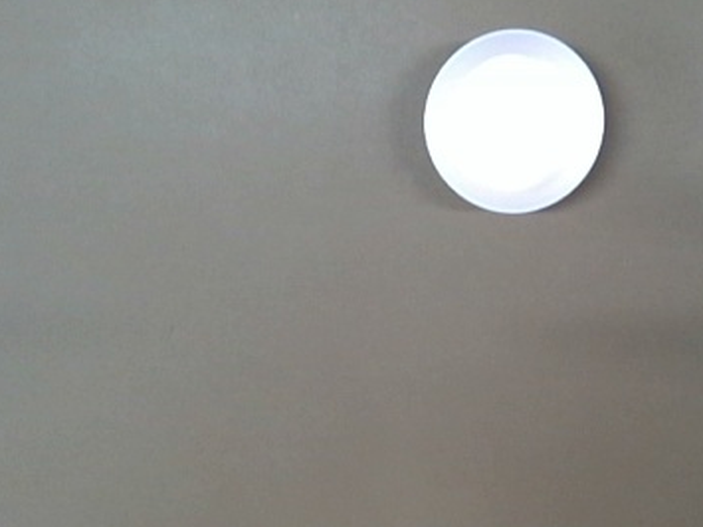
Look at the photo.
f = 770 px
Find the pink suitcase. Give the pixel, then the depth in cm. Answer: I don't see a pink suitcase.
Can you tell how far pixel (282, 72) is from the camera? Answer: Looks like 58.0 centimetres.
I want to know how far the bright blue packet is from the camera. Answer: There isn't a bright blue packet in this view.
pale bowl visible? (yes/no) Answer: yes
